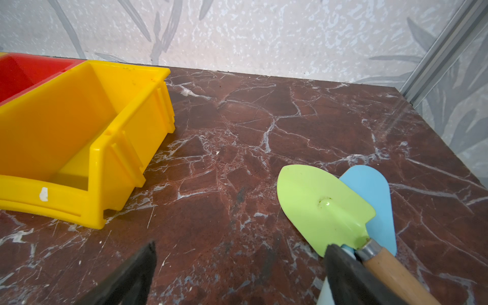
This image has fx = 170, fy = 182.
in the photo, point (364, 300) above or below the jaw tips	below
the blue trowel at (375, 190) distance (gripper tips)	17 centimetres
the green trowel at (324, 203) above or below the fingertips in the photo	above
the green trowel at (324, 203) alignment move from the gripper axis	right 9 centimetres; down 3 centimetres
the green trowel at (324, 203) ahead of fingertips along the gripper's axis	7 centimetres
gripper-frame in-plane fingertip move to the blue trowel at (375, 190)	right 15 centimetres; down 3 centimetres
